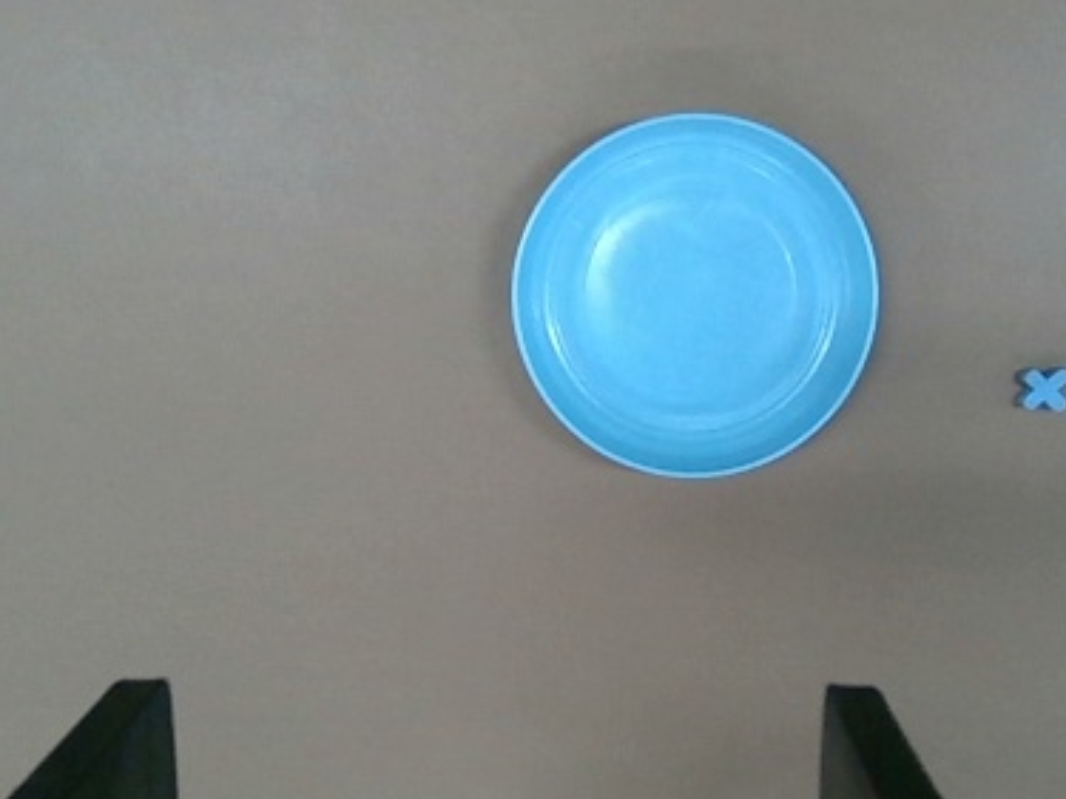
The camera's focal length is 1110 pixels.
The blue plate measures twenty centimetres across.
Seen from the camera, the blue plate lies at a depth of sixty-two centimetres.
